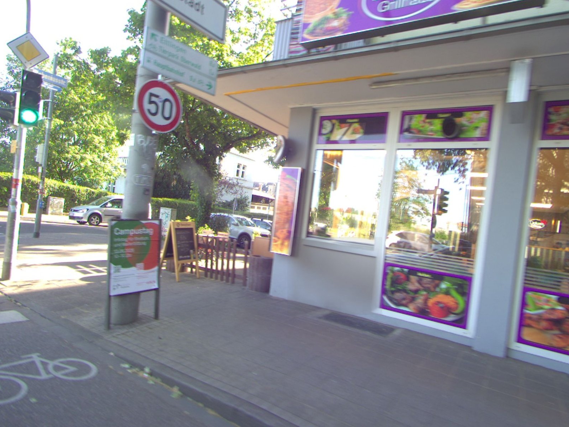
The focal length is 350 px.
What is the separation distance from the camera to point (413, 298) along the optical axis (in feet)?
16.2

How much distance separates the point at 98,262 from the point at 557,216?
1783cm

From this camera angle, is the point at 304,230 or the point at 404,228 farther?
the point at 404,228

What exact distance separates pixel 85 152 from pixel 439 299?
2504cm

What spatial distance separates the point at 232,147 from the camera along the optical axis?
52.6 ft

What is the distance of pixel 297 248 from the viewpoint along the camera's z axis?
5855mm

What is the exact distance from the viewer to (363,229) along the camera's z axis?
28.9 feet

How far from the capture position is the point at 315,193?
601 centimetres

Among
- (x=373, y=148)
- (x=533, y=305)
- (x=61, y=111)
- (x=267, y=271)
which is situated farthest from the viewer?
(x=61, y=111)

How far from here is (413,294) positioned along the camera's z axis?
4952mm

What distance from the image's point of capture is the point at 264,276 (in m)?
6.34

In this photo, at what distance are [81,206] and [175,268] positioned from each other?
47.0ft

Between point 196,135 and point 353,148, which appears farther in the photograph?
point 196,135

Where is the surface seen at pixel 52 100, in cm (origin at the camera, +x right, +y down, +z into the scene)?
(-734, -342, 1105)

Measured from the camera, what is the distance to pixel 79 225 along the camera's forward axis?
18121mm

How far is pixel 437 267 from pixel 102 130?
27479mm

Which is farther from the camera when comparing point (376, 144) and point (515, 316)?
point (376, 144)

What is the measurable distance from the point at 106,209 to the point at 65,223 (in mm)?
2060

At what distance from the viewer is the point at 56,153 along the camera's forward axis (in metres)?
21.2

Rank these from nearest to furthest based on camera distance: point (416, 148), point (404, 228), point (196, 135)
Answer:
point (416, 148) → point (404, 228) → point (196, 135)

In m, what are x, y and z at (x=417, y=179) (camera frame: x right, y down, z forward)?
(3.19, -0.78, 8.49)

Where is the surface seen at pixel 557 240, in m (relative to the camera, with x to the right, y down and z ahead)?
(11.85, 1.12, 15.42)

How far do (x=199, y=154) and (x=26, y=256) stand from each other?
24.2 ft
